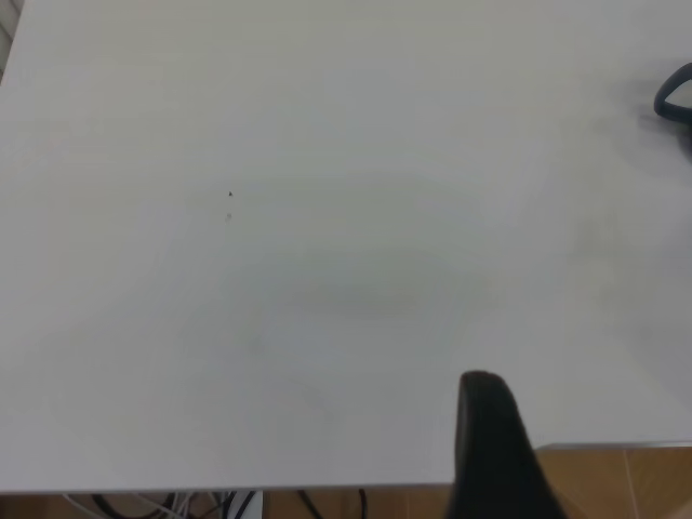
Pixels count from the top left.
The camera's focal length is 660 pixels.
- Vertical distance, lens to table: 464 mm
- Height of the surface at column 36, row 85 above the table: 0 mm
